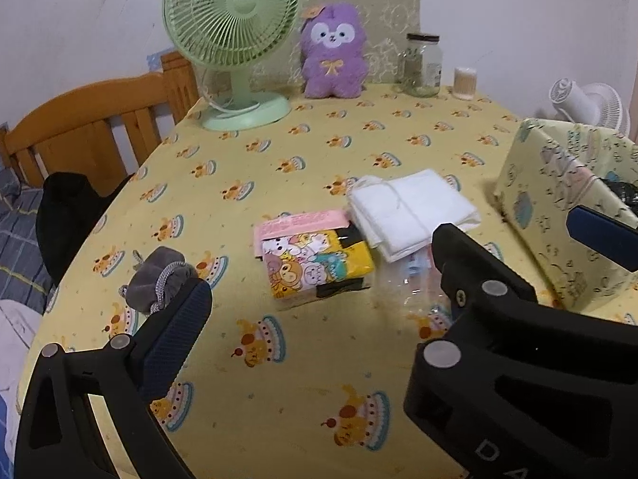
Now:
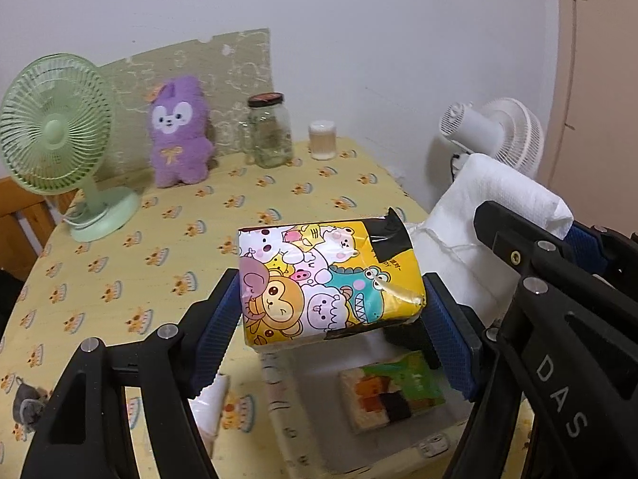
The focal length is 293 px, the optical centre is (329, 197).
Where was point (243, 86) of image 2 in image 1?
[394, 25]
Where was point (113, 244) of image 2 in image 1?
[274, 131]
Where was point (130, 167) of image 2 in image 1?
[268, 80]
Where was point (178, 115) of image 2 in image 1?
[342, 34]
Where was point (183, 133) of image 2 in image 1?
[345, 49]
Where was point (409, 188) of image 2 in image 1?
hidden
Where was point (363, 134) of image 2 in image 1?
[486, 91]
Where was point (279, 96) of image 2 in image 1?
[436, 36]
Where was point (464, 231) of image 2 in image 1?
moved
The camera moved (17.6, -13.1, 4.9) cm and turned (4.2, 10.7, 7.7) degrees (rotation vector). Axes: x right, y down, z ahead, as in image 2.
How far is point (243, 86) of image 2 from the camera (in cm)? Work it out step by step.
Same point in image 1: (394, 25)
Lens distortion: too large to triangulate
Depth by eye ≈ 59.6 cm
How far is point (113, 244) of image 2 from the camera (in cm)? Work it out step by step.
Same point in image 1: (274, 131)
Lens distortion: too large to triangulate
Depth by eye ≈ 38.2 cm
